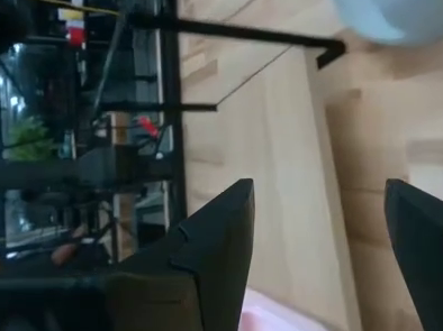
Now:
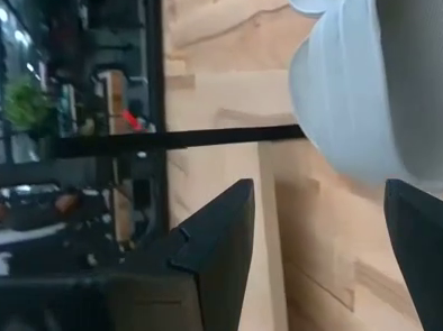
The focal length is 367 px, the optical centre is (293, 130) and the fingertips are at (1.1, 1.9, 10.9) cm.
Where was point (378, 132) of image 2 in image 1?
out of view
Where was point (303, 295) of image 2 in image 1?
[352, 214]
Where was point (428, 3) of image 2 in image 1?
out of view
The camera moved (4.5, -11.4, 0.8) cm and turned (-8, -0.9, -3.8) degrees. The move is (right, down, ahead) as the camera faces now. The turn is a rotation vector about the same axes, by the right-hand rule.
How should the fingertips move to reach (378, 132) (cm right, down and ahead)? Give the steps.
In image 1: out of view, so can't triangulate
Depth by eye ≈ 14.2 cm
Right of the camera = (x − centre x) × depth / focal length = (378 − 293) × 14.2 / 367 = 3.3 cm
Down from the camera = (y − centre y) × depth / focal length = (132 − 130) × 14.2 / 367 = 0.1 cm
From the fingertips = (right, down, depth) − fingertips = (3.3, 0.1, 14.2) − (1.1, 1.9, 10.9) = (2.2, -1.8, 3.3) cm
Between the fingers? no
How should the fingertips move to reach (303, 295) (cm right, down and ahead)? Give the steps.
In image 1: (352, 214)
Lens distortion: small
Corrected for the turn = (352, 214) rotated by (8, 0.9, 3.8) degrees = (353, 165)
Disparity in y = 165 − 295 = -130 px
Pixels from centre = 165 − 130 = 35 px
Depth = (focal length × move down − pixels from centre × move ahead) / disparity = (367 × (-11.4) − 35 × 0.8) / (-130) = (-4183.8 − 28) / (-130) = -4211.8 / (-130) = 32.4 cm
Right of the camera ≈ 0.8 cm
Down from the camera ≈ 14.7 cm
From the fingertips = (right, down, depth) − fingertips = (0.8, 14.7, 32.4) − (1.1, 1.9, 10.9) = (-0.3, 12.8, 21.5) cm
Between the fingers? no
